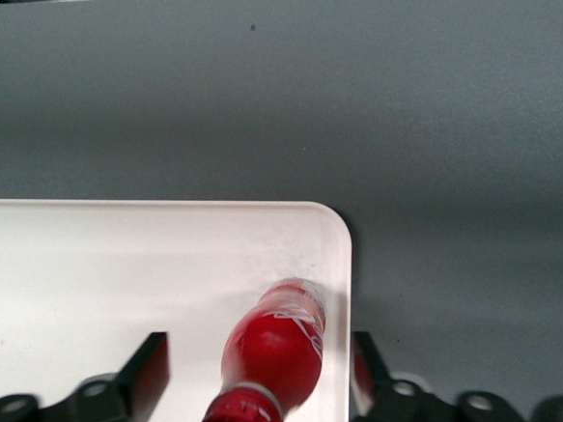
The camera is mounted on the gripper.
The gap between the jaw tips and the bottle located at (270, 365) is about 2.2 cm.
Horizontally, the tray located at (71, 279) is offset from the gripper to the left.
The tray located at (71, 279) lies ahead of the gripper tips, along the gripper axis, by 16.9 cm.
